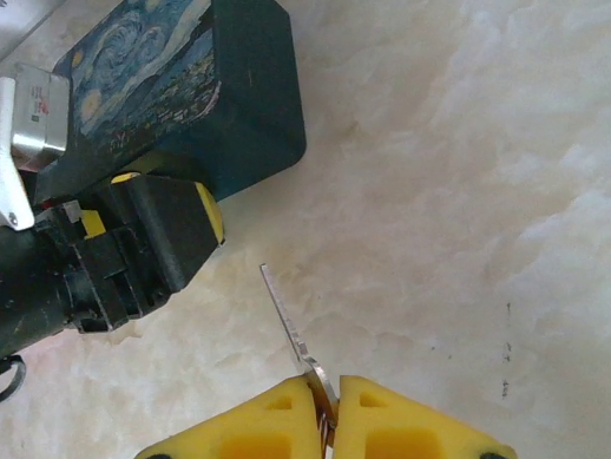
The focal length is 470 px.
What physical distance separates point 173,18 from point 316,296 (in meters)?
0.175

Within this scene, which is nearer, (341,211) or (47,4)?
(341,211)

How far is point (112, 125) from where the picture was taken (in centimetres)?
26.8

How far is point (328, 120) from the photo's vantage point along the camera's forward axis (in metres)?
0.275

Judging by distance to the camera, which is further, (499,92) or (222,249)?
(222,249)

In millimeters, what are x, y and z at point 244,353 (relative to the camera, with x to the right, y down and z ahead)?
(-35, 72, 270)

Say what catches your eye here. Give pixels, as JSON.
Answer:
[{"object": "thin silvery key", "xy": [287, 323]}]

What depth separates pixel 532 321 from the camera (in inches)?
7.23

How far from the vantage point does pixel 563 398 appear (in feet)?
0.561

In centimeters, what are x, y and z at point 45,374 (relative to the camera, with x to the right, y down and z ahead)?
(-22.1, 12.3, 39.6)

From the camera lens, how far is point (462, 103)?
226 mm

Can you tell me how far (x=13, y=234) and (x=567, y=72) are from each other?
256 millimetres

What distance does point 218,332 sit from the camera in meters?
0.286

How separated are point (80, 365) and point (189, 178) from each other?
20.1 cm

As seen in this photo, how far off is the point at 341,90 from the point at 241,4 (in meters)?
0.075

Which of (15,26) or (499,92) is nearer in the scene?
(499,92)

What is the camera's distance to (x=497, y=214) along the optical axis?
202 mm

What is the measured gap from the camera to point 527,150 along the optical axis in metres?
0.201
